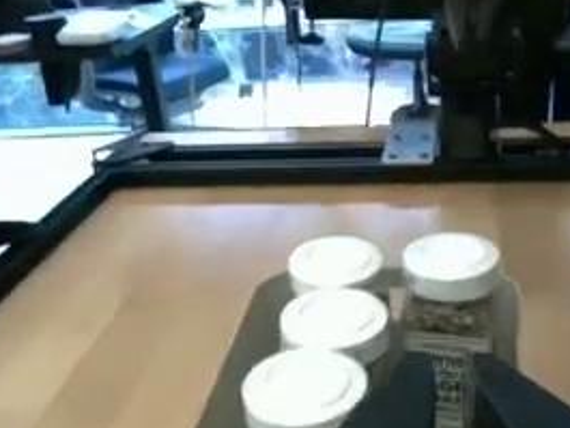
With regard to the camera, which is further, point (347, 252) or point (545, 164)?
point (545, 164)

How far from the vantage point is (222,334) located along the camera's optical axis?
48.1 cm

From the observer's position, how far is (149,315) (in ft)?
1.69

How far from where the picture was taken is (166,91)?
7.872ft

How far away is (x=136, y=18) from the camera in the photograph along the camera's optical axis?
7.299 ft

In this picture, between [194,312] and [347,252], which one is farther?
[194,312]

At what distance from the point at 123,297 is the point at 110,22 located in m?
1.71

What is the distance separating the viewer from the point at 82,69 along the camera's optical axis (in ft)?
9.51

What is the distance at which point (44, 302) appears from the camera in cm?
54.9

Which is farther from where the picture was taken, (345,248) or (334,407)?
(345,248)

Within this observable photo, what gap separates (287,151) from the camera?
29.52 inches

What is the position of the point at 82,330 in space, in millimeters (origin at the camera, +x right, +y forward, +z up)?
(-142, 507, -83)

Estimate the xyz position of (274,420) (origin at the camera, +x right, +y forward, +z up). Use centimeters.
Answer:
(-0.3, 23.1, -6.9)

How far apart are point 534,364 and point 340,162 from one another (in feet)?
1.12

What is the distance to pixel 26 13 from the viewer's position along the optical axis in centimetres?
218.6

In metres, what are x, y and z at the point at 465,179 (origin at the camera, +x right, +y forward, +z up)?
(0.176, 0.667, 0.033)

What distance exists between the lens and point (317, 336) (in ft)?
0.89

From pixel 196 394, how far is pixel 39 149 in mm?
3159

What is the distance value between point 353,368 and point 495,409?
6.89 inches

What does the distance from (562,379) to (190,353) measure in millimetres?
237

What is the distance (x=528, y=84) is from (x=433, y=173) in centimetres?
35.0

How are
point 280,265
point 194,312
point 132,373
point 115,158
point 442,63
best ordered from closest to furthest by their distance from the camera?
point 132,373, point 194,312, point 280,265, point 442,63, point 115,158

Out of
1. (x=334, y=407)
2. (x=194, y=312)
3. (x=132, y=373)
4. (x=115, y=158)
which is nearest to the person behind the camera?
(x=334, y=407)
